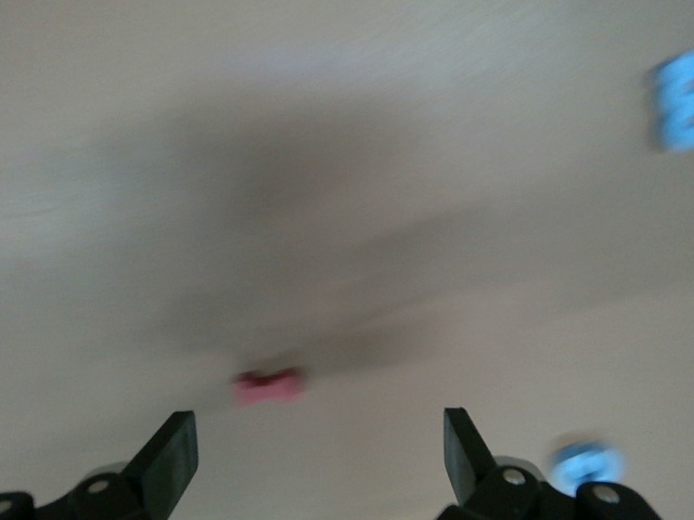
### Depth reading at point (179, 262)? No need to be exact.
approximately 20 cm

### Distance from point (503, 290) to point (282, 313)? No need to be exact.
approximately 11 cm

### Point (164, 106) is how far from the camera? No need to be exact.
approximately 18 cm

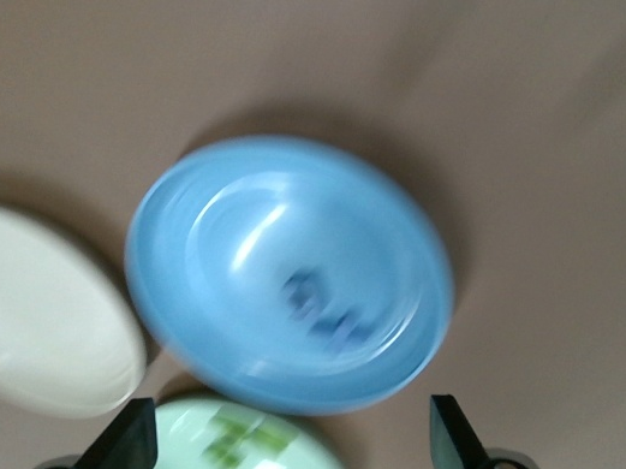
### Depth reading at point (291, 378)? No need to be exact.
approximately 34 cm

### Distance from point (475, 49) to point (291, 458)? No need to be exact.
approximately 36 cm

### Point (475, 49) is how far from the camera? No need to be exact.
approximately 22 cm

